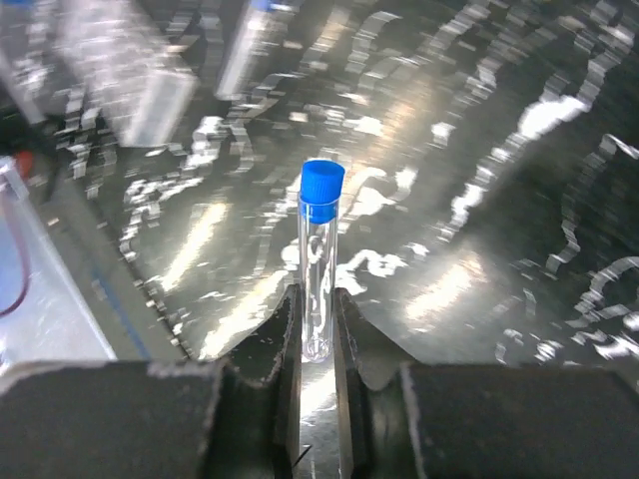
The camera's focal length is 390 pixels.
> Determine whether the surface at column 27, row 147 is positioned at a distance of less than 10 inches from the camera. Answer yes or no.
No.
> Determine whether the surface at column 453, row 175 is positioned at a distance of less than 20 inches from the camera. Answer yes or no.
Yes.
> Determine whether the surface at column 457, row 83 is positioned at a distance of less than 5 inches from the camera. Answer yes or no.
No.
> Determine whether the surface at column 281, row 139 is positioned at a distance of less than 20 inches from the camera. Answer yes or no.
Yes.
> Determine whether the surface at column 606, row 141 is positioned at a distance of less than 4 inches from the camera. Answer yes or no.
No.
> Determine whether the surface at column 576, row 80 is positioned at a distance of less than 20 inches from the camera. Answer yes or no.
Yes.
